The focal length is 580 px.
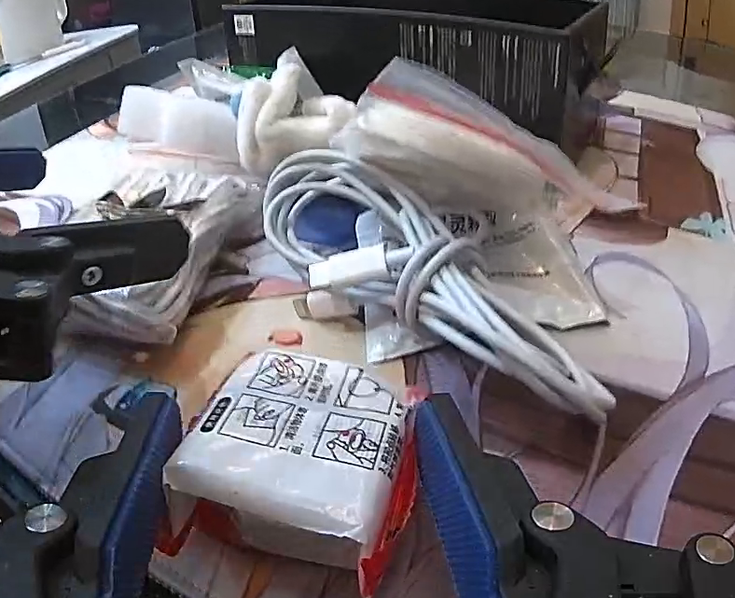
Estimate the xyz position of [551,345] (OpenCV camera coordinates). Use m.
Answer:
(0.050, 0.013, 0.148)

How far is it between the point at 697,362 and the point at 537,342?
6.3 centimetres

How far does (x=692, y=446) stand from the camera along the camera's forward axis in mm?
138

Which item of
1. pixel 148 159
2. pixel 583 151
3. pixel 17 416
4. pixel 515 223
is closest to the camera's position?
pixel 17 416

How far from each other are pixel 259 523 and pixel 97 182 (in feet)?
0.751

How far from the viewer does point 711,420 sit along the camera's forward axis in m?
0.144

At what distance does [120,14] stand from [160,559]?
2.754 metres

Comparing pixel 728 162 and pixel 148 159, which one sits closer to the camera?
pixel 148 159

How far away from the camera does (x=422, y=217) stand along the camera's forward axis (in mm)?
164

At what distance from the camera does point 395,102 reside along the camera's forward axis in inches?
5.18

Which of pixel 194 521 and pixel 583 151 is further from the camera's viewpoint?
pixel 583 151

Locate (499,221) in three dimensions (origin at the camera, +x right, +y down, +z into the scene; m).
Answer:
(0.044, -0.025, 0.183)

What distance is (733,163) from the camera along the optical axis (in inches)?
10.80

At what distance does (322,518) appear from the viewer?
0.099 metres

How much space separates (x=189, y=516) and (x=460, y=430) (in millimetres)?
61

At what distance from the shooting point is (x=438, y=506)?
0.332 feet

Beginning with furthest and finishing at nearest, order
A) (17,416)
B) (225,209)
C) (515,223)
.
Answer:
(225,209) → (515,223) → (17,416)

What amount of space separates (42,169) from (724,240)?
0.297 meters

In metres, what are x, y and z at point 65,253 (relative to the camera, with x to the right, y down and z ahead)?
(-0.069, -0.010, 0.118)

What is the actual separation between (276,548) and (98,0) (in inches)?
115.32

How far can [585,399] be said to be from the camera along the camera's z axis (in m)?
0.125

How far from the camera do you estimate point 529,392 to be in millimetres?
158
